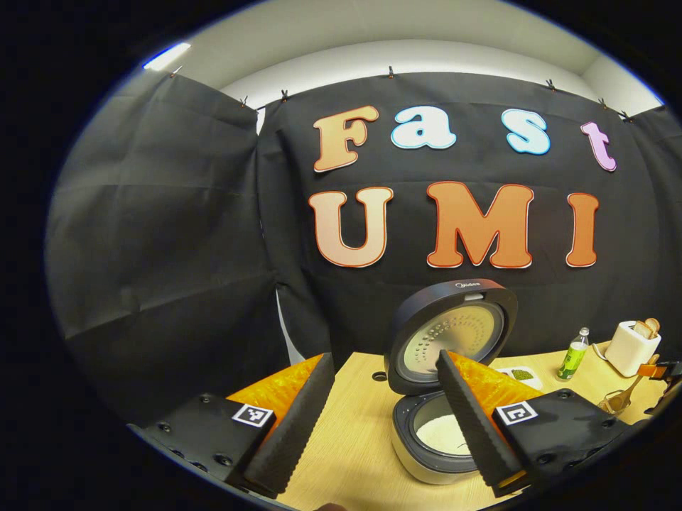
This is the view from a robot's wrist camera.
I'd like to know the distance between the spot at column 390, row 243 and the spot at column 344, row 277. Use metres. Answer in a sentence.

The distance from the spot at column 390, row 243 to the spot at column 344, row 277 is 0.248 m.

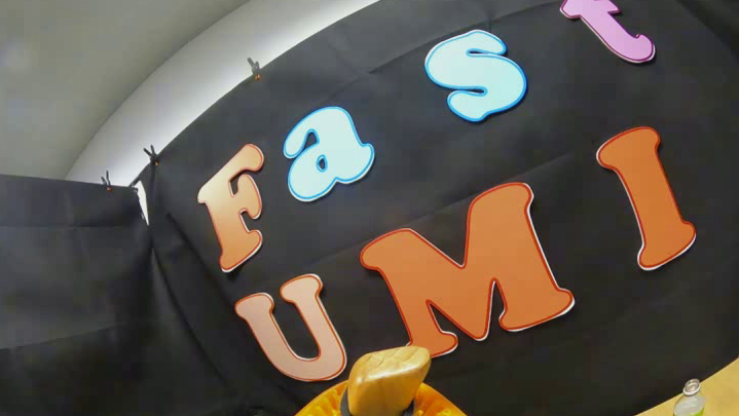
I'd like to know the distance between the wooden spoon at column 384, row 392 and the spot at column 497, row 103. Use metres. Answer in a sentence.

The distance from the wooden spoon at column 384, row 392 to the spot at column 497, row 103 is 0.655 m.

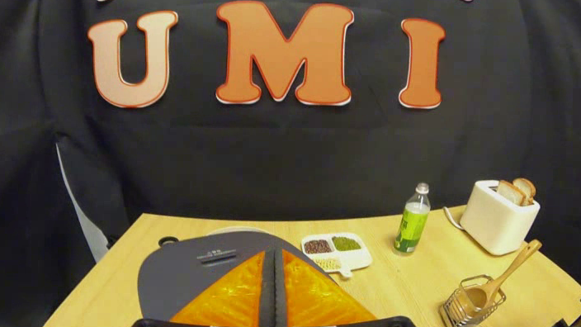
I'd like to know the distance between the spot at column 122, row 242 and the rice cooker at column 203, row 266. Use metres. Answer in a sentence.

The distance from the spot at column 122, row 242 to the rice cooker at column 203, row 266 is 0.479 m.

